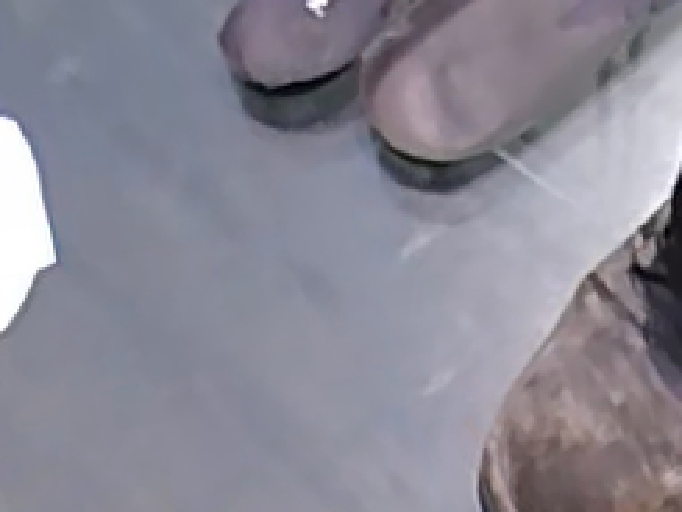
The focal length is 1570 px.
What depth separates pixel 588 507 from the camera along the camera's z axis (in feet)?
1.65

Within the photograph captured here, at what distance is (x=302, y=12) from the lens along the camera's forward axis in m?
0.68

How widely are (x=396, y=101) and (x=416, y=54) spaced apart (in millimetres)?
26

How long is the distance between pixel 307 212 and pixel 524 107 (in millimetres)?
101

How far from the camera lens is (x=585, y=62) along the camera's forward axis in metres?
0.65

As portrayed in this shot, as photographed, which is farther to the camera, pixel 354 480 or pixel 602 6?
pixel 602 6

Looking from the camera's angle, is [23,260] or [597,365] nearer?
[23,260]

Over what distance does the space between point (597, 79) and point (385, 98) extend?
0.297 ft

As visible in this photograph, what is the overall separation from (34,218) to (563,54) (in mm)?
312

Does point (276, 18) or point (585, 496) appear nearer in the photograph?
point (585, 496)

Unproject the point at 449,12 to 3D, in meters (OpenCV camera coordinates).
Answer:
(0.046, -0.103, 0.663)

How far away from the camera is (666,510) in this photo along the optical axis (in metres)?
0.50

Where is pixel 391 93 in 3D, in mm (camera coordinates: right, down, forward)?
(21, -67, 644)

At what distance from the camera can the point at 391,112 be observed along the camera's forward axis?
64.1 centimetres

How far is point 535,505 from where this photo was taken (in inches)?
20.12

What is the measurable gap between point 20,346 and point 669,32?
30.0 centimetres

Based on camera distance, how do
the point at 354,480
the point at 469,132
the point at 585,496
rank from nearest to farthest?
the point at 585,496
the point at 354,480
the point at 469,132

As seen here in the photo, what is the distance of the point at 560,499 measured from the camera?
19.98 inches

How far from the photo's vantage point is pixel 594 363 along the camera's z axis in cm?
52.5

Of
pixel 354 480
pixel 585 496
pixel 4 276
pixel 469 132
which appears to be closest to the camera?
pixel 4 276

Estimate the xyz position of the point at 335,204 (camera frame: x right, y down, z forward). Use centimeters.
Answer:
(-0.2, -2.2, 66.4)

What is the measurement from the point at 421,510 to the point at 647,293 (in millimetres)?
118

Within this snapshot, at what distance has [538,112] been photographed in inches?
25.64
